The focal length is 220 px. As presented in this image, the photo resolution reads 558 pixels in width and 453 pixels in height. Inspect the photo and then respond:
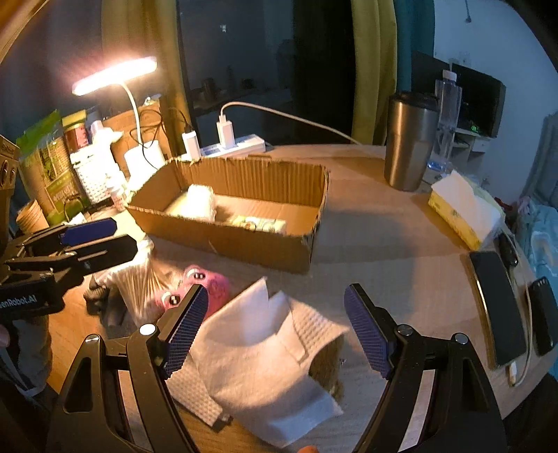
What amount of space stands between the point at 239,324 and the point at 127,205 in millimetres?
219

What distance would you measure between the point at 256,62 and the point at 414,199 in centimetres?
77.5

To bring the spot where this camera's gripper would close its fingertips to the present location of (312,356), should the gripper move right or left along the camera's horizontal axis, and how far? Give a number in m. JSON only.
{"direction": "right", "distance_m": 0.024}

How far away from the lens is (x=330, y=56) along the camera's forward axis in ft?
2.20

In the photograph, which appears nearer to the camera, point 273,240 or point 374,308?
point 374,308

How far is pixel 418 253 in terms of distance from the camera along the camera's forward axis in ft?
0.74

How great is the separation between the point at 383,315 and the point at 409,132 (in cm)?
29.4

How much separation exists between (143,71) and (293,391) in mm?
457

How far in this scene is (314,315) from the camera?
0.16 meters

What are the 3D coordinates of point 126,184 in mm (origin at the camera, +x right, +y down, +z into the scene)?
(-329, -95, 384)

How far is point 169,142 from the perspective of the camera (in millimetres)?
467

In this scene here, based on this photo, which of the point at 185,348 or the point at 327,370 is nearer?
the point at 185,348

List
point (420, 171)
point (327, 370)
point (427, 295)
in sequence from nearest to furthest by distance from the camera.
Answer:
point (327, 370) → point (427, 295) → point (420, 171)

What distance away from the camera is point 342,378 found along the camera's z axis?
5.60 inches

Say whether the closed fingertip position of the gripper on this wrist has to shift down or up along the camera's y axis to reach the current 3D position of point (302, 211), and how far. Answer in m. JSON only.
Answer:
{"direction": "up", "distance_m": 0.059}

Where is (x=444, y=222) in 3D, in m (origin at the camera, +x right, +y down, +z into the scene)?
(0.260, -0.008, 0.258)

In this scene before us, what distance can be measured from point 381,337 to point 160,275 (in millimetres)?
234

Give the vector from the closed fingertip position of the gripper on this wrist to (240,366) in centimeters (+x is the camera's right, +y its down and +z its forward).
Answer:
(-2.7, 6.4, 0.1)

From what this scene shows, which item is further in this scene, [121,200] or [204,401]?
[121,200]

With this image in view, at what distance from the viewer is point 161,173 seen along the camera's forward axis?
1.018 ft

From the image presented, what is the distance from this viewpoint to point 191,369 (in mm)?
151

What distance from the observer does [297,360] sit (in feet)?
0.41

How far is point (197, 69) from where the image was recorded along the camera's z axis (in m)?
0.60

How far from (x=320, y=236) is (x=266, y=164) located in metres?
0.12

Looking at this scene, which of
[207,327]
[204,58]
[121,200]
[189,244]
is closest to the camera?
[207,327]

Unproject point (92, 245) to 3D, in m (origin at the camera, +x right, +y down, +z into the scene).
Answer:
(-0.112, 0.011, 0.096)

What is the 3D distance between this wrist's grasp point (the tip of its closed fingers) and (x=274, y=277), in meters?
0.10
